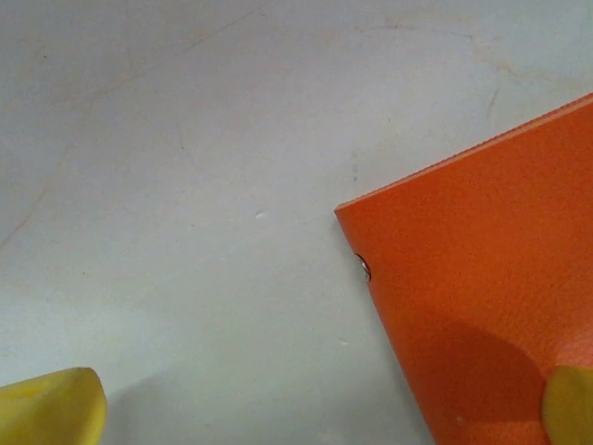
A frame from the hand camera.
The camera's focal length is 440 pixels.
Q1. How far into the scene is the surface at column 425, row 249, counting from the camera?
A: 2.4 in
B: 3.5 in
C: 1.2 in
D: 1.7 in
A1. B

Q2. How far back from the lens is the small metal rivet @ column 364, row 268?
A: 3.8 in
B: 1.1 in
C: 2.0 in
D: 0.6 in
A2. A

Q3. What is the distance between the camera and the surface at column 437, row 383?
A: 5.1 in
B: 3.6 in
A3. B

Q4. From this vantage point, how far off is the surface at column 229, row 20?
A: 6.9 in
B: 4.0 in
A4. B

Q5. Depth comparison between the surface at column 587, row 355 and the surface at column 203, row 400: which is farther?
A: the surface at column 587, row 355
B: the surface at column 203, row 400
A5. B

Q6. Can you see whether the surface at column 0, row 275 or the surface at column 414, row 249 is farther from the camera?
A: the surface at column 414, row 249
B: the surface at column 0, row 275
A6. B

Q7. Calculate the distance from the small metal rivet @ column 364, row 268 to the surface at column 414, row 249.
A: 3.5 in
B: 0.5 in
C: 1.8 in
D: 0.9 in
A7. B

